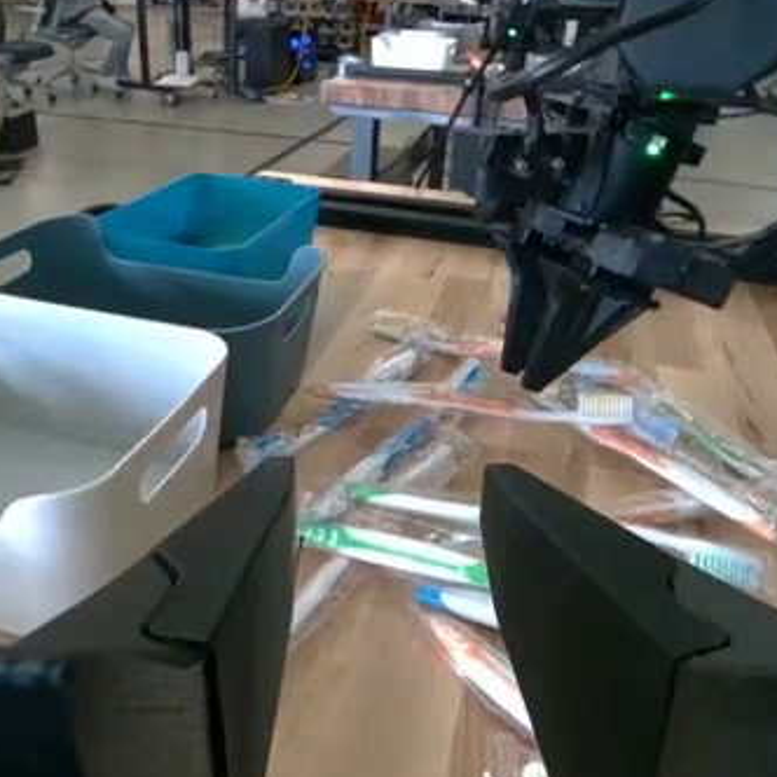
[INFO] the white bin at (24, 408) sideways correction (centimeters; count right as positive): -17.9
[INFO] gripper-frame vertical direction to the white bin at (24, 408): down
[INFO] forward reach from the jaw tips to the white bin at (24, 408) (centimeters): 29.7
